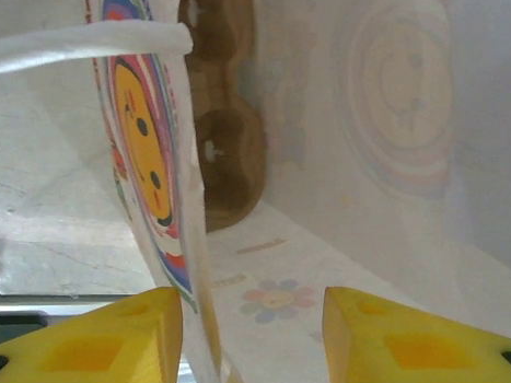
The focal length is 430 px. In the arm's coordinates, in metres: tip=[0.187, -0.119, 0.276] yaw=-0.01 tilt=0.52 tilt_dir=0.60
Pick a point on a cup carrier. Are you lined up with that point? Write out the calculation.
Cup carrier: at (221, 101)
Spot straight below the gripper: (101, 143)
Offset right in the image ≈ 0.080 m
Offset up in the image ≈ 0.031 m
Image right, in the arm's axes = (cos(yaw), sin(yaw)) = (cos(-0.01), sin(-0.01)) = (1.000, -0.010)
Image up, in the arm's axes = (-sin(yaw), cos(yaw)) = (0.010, 1.000)
Move = offset right × image right + offset up × image up = 0.080 × (1.000, -0.010) + 0.031 × (0.010, 1.000) = (0.080, 0.030) m
New position = tip + move = (0.187, -0.119) + (0.080, 0.030) = (0.267, -0.089) m
Length of the move = √(0.080² + 0.030²) = 0.085 m
Lined up (within 0.02 m)? 0.085 ≥ 0.02, so no
